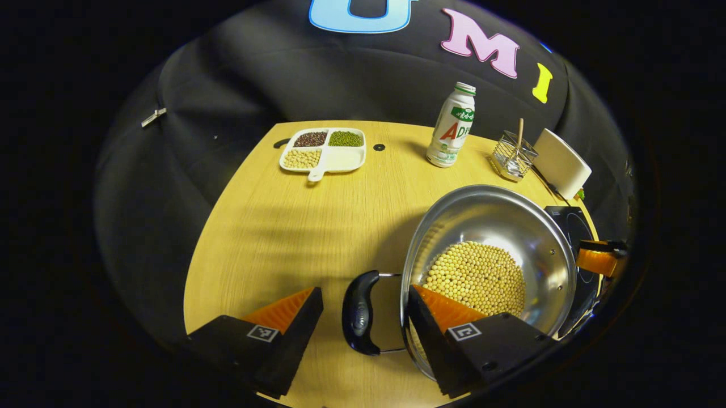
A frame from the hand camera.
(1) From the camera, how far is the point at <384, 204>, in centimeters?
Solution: About 26.7 centimeters.
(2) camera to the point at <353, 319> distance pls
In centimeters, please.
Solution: 9.5 centimeters from the camera.
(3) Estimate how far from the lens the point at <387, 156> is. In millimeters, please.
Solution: Maybe 356 millimeters.
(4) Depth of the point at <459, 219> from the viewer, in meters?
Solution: 0.201 meters or so.
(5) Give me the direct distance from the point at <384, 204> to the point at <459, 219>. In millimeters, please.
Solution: My estimate is 111 millimeters.
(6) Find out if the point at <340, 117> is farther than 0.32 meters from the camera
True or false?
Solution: True.
